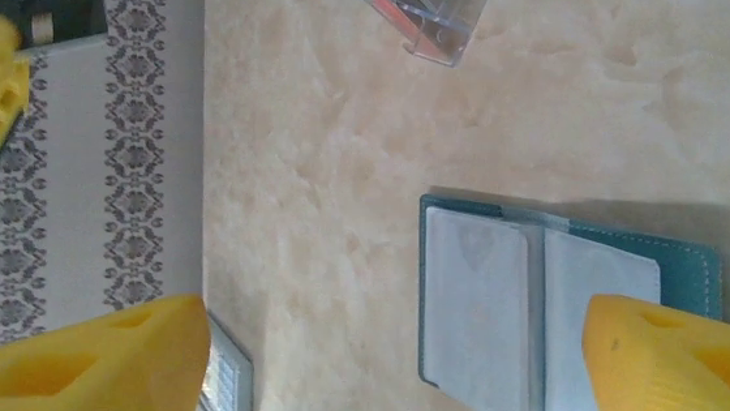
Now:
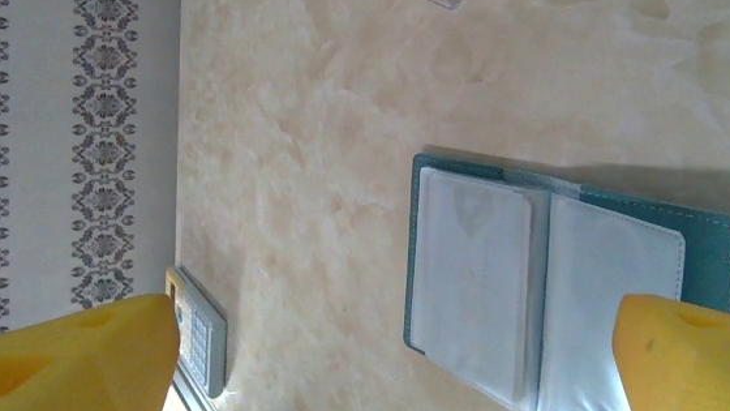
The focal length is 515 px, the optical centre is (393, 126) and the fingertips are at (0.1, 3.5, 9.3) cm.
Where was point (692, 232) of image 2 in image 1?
[667, 260]
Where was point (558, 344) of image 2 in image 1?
[559, 373]
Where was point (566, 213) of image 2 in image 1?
[558, 246]
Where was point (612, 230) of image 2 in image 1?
[598, 260]
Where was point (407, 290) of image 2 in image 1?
[419, 325]
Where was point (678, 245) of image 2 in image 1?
[654, 273]
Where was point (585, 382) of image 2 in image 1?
[586, 408]
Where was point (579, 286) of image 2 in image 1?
[573, 315]
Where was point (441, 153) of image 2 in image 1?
[445, 193]
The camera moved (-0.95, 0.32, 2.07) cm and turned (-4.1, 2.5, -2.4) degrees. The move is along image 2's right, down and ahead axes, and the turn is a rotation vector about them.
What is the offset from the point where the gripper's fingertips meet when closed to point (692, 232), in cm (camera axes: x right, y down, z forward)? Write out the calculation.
Same point in image 1: (667, 260)
Lens distortion: small
With the camera's turn undone = (667, 260) rotated by (4.1, -2.5, 2.4) degrees = (630, 229)
Parallax in x = 630 - 692 = -62 px
Pixels from centre = 630 - 393 = 237 px
Depth = (focal length * move right - pixels from centre * move ahead) / parallax = (515 * (-0.95) - 237 * 2.07) / (-62) = (-489.25 - 490.59) / (-62) = -979.84 / (-62) = 15.8 cm
Right of the camera = (x - centre x) * depth / focal length = (692 - 393) * 15.8 / 515 = 9.2 cm
Down from the camera = (y - centre y) * depth / focal length = (232 - 126) * 15.8 / 515 = 3.3 cm
Offset = (right, down, depth) - fingertips = (9.2, 3.3, 15.8) - (0.1, 3.5, 9.3) = (9.1, -0.2, 6.5) cm
Would closing now pinch that exact spot? no
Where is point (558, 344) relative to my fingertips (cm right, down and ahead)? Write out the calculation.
Same point in image 1: (559, 373)
Lens distortion: small
With the camera's turn undone = (559, 373) rotated by (4.1, -2.5, 2.4) degrees = (521, 332)
Parallax in x = 521 - 558 = -37 px
Pixels from centre = 521 - 393 = 128 px
Depth = (focal length * move right - pixels from centre * move ahead) / parallax = (515 * (-0.95) - 128 * 2.07) / (-37) = (-489.25 - 264.96) / (-37) = -754.21 / (-37) = 20.4 cm
Right of the camera = (x - centre x) * depth / focal length = (558 - 393) * 20.4 / 515 = 6.5 cm
Down from the camera = (y - centre y) * depth / focal length = (344 - 126) * 20.4 / 515 = 8.6 cm
Offset = (right, down, depth) - fingertips = (6.5, 8.6, 20.4) - (0.1, 3.5, 9.3) = (6.4, 5.1, 11.1) cm
Would closing now pinch that exact spot? no
